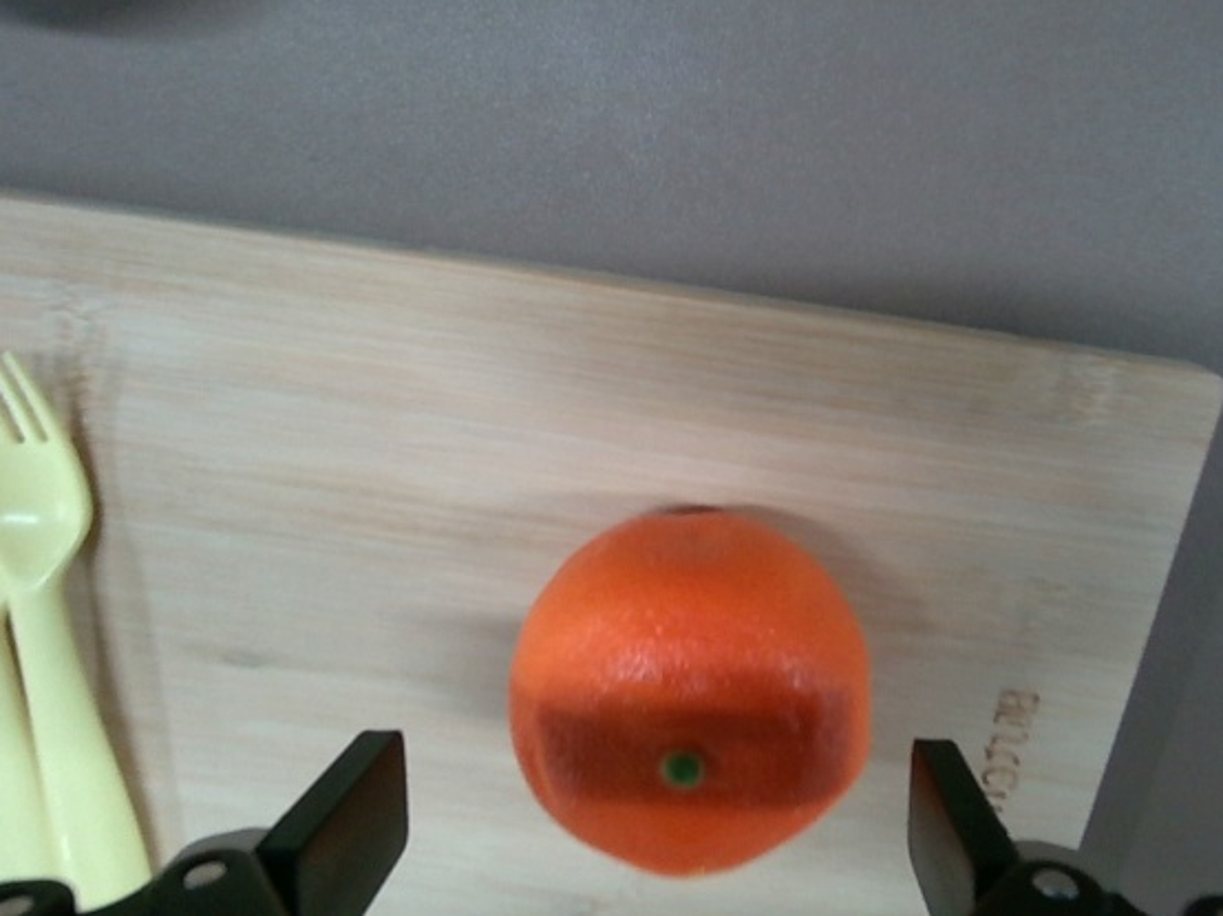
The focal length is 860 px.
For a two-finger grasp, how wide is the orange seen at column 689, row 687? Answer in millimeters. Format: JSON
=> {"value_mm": 74}
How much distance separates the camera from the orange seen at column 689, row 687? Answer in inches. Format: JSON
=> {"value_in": 6.2}
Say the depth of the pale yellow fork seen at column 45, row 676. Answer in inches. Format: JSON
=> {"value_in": 8.4}
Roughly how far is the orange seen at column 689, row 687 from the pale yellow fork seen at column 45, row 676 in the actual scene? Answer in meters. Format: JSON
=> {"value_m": 0.175}
